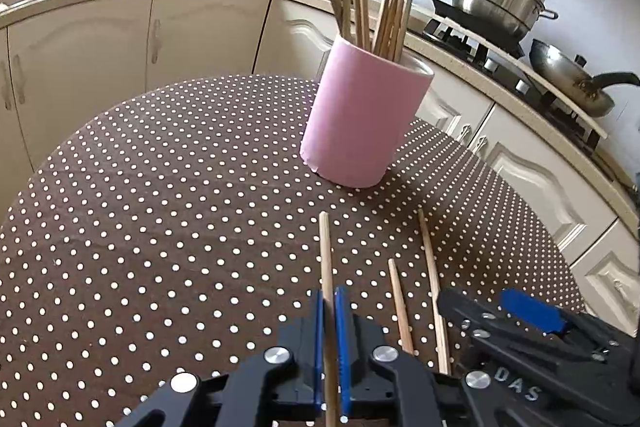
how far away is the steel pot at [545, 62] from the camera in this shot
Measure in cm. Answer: Maybe 58.1 centimetres.
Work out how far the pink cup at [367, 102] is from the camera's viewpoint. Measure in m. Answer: I'd estimate 0.197 metres.
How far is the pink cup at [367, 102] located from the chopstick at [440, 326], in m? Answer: Estimated: 0.161 metres.
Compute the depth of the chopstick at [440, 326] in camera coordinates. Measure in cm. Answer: The chopstick at [440, 326] sits about 18.1 centimetres away.
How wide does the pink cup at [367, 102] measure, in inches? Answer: Something like 3.0 inches.
